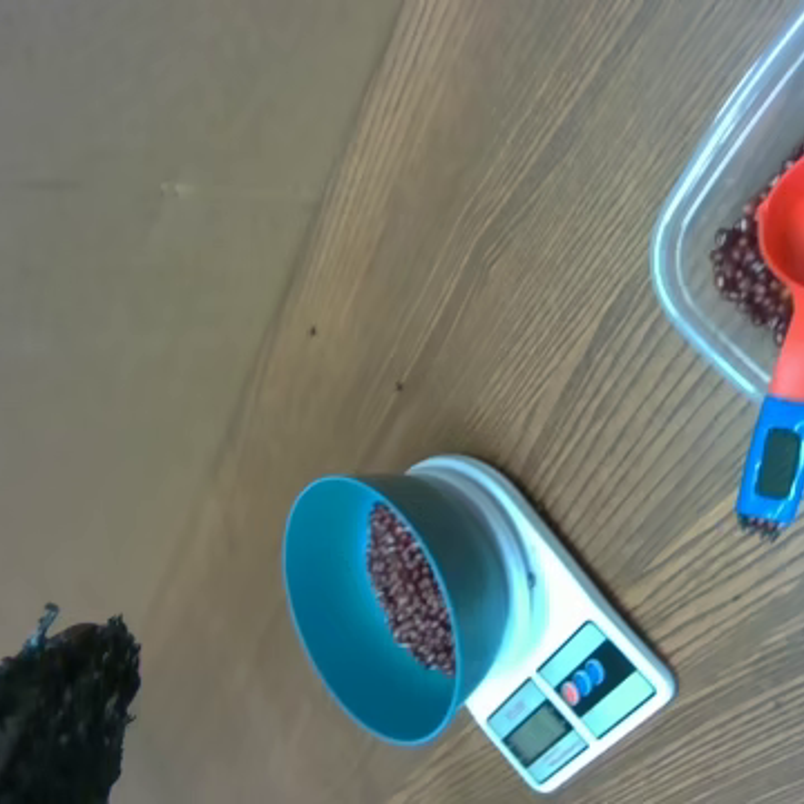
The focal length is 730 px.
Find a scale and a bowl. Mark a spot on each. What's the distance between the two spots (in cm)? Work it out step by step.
Scale: pixel (577, 684), depth ≈ 44.6 cm
Bowl: pixel (398, 695), depth ≈ 47.7 cm
Gap across the image ≈ 11.6 cm
Depth gap = 47.7 − 44.6 = 3.1 cm
Straight-line distance = √(gap across the image² + depth gap²) = √(11.6² + 3.1²) = 12.0 cm
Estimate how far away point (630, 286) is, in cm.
39.9
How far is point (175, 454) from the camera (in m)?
0.721
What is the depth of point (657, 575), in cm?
41.7
